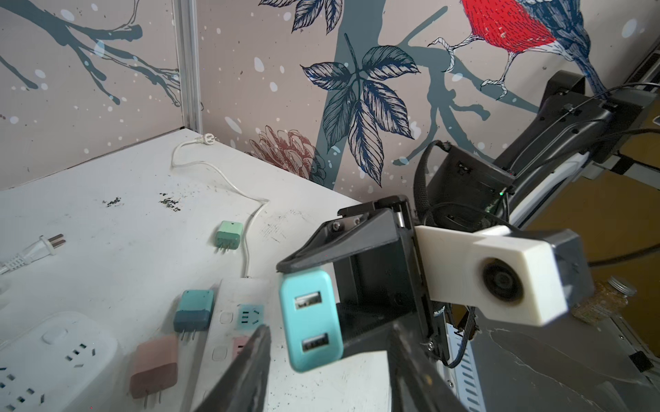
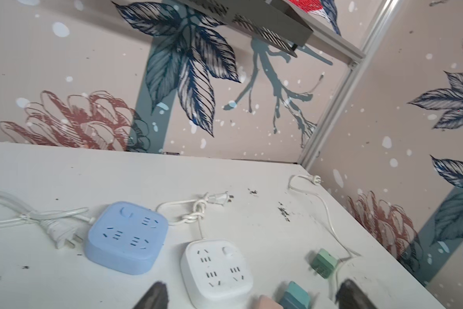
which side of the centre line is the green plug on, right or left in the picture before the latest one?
left
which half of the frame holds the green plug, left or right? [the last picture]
right
